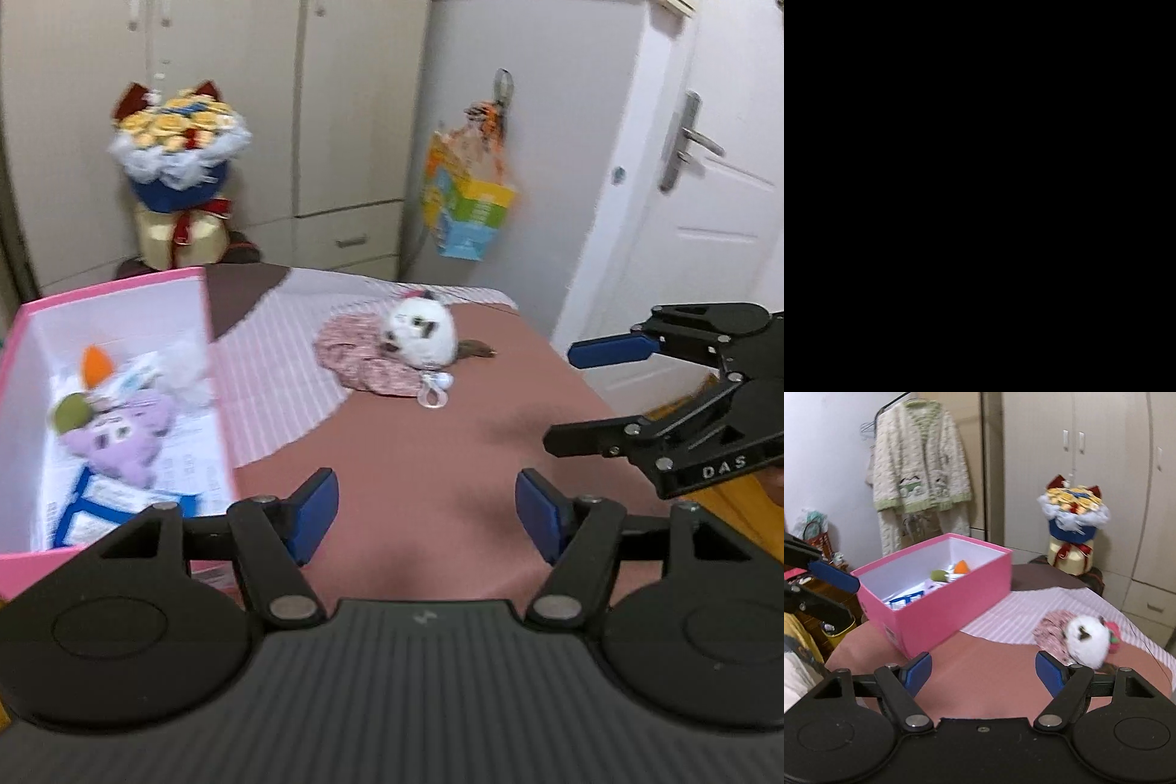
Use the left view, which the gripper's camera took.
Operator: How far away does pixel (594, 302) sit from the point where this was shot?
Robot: approximately 86.6 cm
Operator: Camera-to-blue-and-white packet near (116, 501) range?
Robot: approximately 30.6 cm
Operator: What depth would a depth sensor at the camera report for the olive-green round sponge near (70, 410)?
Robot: approximately 34.7 cm
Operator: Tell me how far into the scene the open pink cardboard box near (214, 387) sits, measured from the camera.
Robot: approximately 39.4 cm
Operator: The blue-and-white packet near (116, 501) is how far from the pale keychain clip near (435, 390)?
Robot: approximately 32.1 cm
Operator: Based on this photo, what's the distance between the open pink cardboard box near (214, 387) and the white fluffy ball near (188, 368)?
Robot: approximately 3.0 cm
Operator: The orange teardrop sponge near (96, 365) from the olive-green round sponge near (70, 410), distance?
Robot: approximately 5.8 cm
